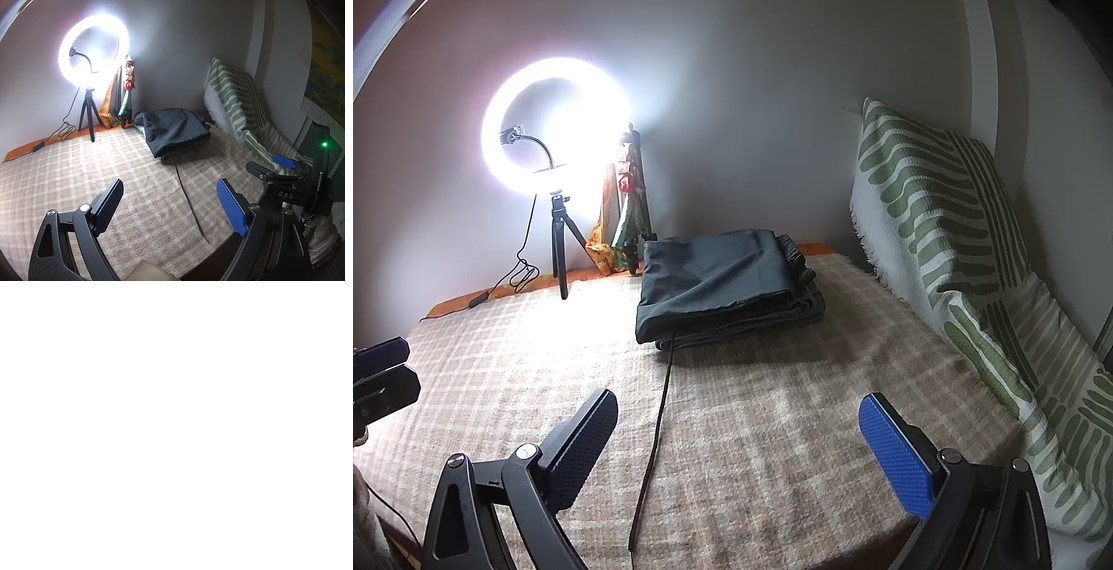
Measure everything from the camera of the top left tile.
Prompt: Is the checked bed cover at (65, 173) nearer the camera than the spot at (187, 102), or is it the reverse?
Response: The checked bed cover at (65, 173).

Prompt: how far away is the thin dark drawstring at (186, 195) from the camera in this shot
Response: Approximately 327 millimetres.

Prompt: Out of the small tripod at (90, 121) and the green striped cushion at (237, 104), which one is the farther away?
Response: The green striped cushion.

Prompt: For this image, determine the depth of the spot at (260, 58).
Response: Approximately 782 millimetres.

Prompt: Roughly how far is the thin dark drawstring at (186, 195) from the small tripod at (90, 121) in the actual scene?
Response: Approximately 402 millimetres.

Prompt: Based on this photo, what's the distance between the checked bed cover at (65, 173) and the green striped cushion at (237, 104)?
Response: Approximately 821 millimetres.

Prompt: From the viewpoint of this shot, is the spot at (161, 163) under 300 millimetres away?
Response: No.

